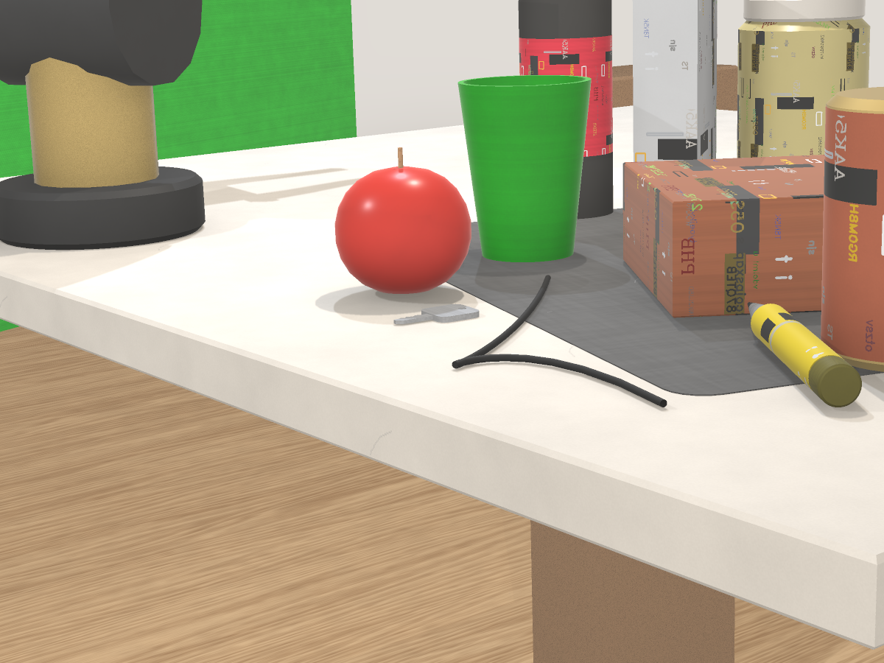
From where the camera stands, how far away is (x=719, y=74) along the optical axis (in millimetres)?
2166

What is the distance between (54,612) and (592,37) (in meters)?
2.124

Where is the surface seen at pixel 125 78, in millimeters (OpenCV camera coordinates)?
(-195, -156, 1022)

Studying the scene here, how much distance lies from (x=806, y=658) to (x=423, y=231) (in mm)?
1979

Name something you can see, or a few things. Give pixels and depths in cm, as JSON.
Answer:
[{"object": "cup", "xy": [526, 162], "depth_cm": 91.3}, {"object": "marker", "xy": [806, 355], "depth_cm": 64.9}]

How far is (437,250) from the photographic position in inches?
32.58

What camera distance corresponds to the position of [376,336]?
769 millimetres

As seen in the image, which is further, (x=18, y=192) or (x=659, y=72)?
(x=18, y=192)

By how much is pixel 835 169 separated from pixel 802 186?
0.133 metres

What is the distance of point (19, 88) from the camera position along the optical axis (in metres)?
5.079

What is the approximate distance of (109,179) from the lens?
1.038 meters

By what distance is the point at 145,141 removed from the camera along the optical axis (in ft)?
3.457

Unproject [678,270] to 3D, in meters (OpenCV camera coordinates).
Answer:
(0.111, -0.028, 0.779)

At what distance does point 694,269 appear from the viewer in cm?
77.9

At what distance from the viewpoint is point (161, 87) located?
5606 mm

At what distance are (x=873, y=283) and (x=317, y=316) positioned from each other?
27.7 cm

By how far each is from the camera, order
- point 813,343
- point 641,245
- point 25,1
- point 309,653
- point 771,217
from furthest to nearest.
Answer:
point 309,653 → point 25,1 → point 641,245 → point 771,217 → point 813,343

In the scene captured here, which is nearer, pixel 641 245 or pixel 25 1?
pixel 641 245
